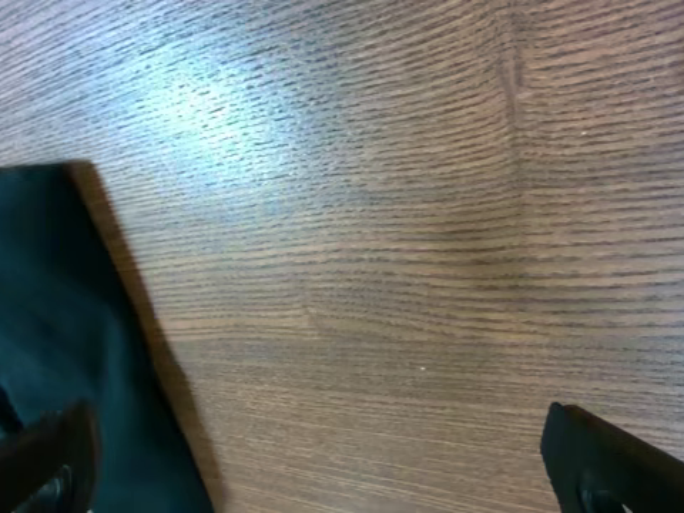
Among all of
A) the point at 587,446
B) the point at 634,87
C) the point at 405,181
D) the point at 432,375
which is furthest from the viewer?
the point at 432,375

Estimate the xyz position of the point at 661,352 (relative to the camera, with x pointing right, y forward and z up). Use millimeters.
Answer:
(88, 128, -26)

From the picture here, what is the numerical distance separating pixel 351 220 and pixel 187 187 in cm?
6.5

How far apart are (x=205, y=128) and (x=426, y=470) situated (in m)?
0.15

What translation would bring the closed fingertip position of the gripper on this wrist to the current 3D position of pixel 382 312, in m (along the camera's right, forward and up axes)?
(0.016, 0.063, 0.015)

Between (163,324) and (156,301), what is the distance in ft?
0.04

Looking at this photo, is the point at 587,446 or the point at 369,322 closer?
the point at 587,446

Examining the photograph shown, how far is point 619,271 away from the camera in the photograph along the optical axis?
12.4 cm

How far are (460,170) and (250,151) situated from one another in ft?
0.23

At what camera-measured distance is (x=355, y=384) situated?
175mm

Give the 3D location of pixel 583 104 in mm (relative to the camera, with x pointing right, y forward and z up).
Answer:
(59, 112, 37)

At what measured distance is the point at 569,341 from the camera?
0.448 ft

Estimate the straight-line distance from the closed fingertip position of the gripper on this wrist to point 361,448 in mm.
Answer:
102

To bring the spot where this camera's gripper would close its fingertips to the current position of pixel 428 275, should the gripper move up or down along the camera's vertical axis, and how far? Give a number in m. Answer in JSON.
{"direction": "up", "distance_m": 0.029}

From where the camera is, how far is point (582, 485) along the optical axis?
0.08m

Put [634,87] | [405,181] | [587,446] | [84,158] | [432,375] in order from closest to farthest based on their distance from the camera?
[587,446], [634,87], [405,181], [432,375], [84,158]

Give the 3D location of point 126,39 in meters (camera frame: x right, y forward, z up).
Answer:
(-0.074, 0.156, 0.075)

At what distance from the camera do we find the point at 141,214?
0.606 ft

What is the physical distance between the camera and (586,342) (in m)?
0.14

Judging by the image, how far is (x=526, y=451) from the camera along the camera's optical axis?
157mm

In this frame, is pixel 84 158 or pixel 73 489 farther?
pixel 84 158

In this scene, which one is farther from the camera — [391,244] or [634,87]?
[391,244]

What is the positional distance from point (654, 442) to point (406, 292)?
85 mm

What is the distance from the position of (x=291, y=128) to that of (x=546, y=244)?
83 millimetres

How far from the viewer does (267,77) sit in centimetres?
14.1

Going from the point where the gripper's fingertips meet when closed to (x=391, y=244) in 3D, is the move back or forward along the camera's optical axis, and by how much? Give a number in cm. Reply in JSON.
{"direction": "forward", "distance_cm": 5.2}

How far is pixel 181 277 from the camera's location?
0.621 feet
